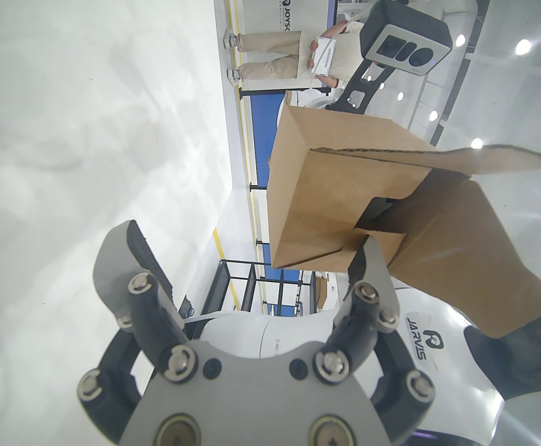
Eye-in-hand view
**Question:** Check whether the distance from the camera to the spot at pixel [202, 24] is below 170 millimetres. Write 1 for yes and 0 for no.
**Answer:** 0

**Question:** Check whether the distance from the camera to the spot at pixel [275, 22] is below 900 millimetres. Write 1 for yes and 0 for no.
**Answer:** 0

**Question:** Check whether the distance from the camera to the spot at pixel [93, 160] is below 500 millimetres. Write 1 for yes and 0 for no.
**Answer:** 1

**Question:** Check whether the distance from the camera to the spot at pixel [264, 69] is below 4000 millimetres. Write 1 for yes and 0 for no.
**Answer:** 1

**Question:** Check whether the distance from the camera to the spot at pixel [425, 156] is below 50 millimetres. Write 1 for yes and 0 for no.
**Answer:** 0

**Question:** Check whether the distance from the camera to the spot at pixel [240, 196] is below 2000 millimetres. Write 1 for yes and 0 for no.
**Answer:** 0

